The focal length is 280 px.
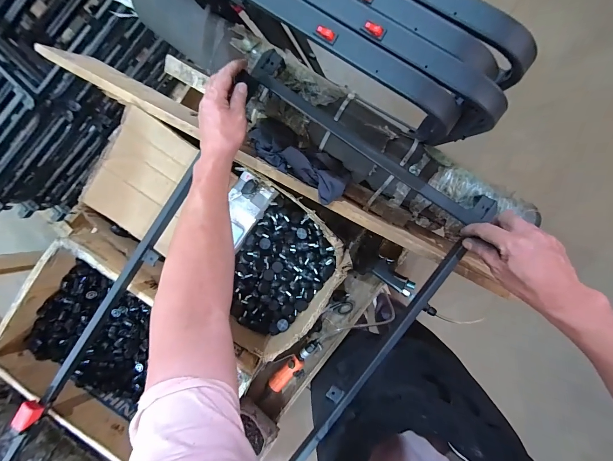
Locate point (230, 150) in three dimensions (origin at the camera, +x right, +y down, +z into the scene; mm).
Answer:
(-119, -126, 447)

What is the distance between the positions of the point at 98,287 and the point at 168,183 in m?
0.321

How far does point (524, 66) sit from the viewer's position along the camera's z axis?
372 mm

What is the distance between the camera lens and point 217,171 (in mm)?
426

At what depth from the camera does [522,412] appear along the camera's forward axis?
1.355m

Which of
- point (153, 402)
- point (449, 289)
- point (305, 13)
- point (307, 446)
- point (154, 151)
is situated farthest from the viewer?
point (449, 289)

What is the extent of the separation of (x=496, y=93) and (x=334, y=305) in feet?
1.929

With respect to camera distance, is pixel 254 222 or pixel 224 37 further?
pixel 254 222

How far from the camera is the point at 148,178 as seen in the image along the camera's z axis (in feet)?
2.078

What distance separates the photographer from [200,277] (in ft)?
1.163

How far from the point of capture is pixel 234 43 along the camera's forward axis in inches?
21.12

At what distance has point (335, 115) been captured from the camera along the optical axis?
53.0 centimetres

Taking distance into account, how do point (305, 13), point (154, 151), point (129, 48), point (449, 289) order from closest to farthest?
point (305, 13), point (154, 151), point (129, 48), point (449, 289)

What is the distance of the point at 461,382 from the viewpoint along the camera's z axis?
0.592 meters

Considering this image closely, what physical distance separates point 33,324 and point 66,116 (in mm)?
791

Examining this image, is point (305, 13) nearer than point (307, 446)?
Yes

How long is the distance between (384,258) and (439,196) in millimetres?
274

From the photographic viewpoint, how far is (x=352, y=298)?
77.9cm

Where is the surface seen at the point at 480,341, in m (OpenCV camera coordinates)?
(0.845, 0.536, 1.377)

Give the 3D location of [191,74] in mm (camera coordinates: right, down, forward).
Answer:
(-251, -340, 622)

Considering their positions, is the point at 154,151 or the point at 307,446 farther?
the point at 154,151

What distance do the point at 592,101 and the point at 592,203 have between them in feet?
1.337

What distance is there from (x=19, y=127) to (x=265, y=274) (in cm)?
103.8
